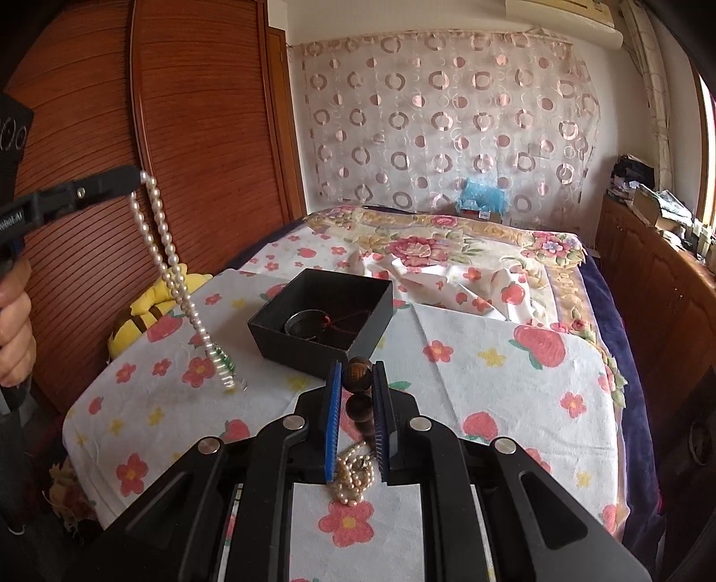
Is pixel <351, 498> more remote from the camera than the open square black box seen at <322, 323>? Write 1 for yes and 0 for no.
0
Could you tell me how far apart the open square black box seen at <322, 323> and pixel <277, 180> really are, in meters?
approx. 1.189 m
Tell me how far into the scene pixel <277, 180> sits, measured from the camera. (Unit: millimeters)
approx. 1282 mm
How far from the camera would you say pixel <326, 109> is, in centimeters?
approx. 180.5 cm
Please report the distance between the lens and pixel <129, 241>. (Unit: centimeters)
approx. 67.1 cm
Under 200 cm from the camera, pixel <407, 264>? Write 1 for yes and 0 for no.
1
